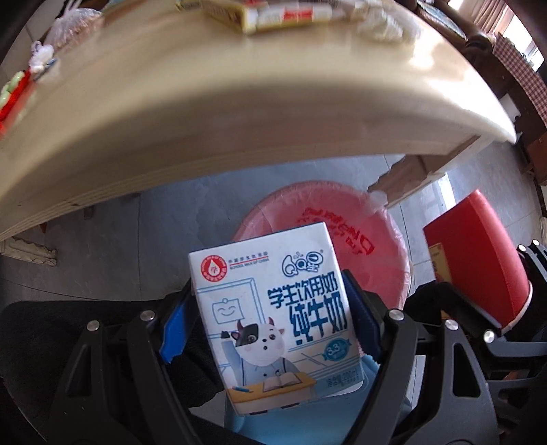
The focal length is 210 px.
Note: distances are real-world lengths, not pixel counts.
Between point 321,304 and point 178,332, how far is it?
Around 6.3 centimetres
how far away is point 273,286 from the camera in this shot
Around 8.2 centimetres
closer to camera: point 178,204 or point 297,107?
Point 297,107
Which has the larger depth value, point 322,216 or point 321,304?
Point 322,216
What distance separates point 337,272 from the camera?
Around 8.7 centimetres
